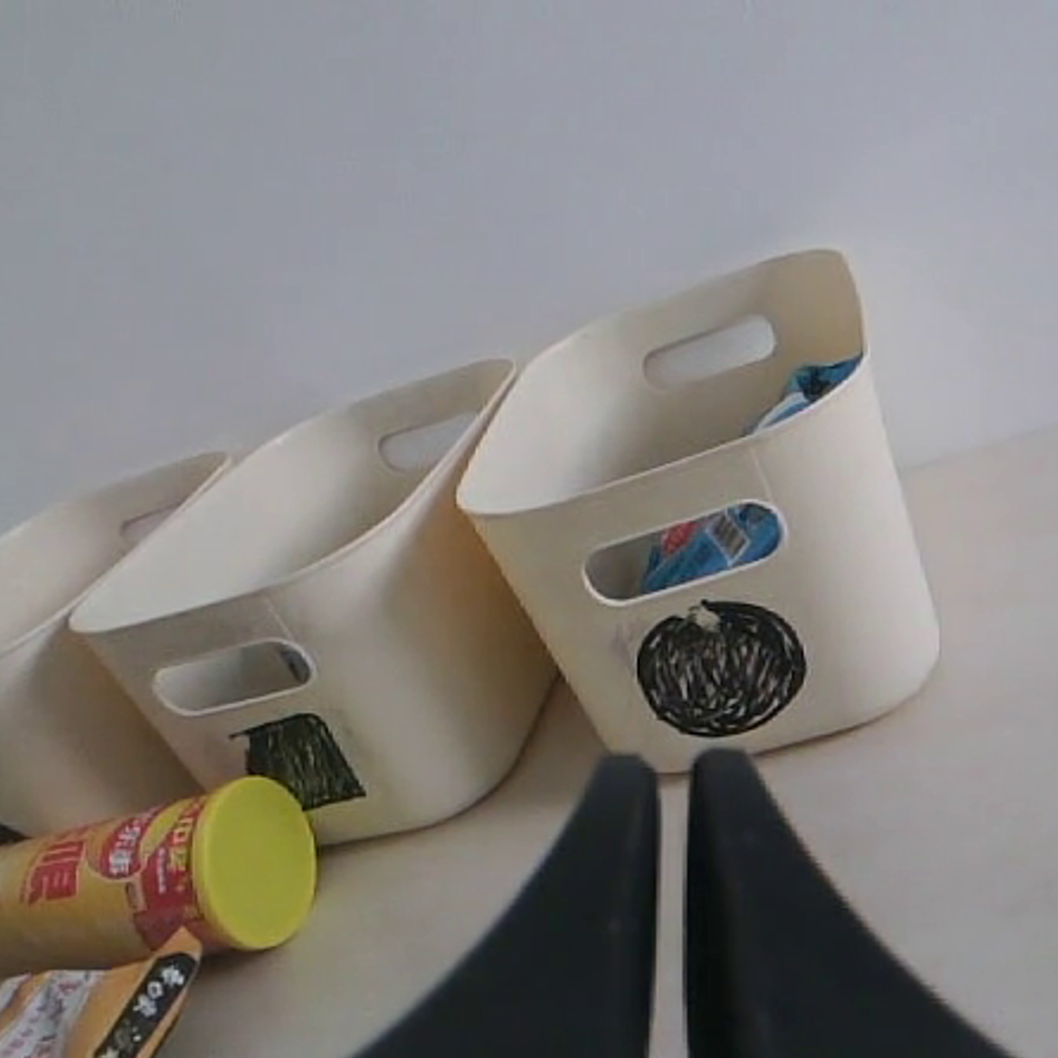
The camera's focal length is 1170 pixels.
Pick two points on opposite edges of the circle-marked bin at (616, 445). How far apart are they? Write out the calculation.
Real size ≈ 16.0 cm
Opposite edges: (504, 571), (896, 473)
Apparent size = √((896 - 504)² + (571 - 473)²) = 404 px
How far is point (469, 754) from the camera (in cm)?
53.4
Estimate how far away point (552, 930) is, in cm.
8.2
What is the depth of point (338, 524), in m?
0.71
